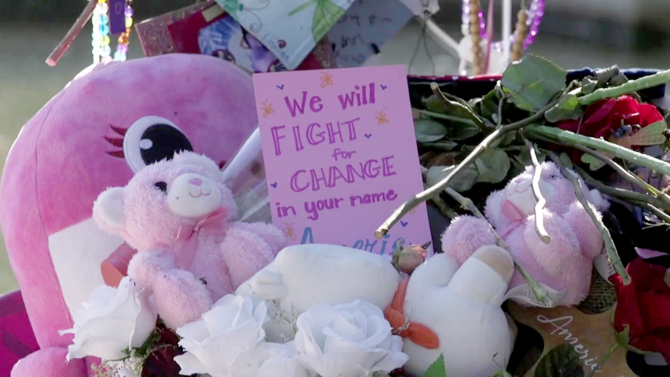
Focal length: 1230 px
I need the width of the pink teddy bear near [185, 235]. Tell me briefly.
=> Around 141 mm across.
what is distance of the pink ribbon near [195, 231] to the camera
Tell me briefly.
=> About 1169 mm from the camera.
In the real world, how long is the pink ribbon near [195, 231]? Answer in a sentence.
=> I make the pink ribbon near [195, 231] about 65 mm.
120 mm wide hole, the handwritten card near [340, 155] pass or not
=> no
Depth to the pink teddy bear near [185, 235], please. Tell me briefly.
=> 1160 mm, roughly.
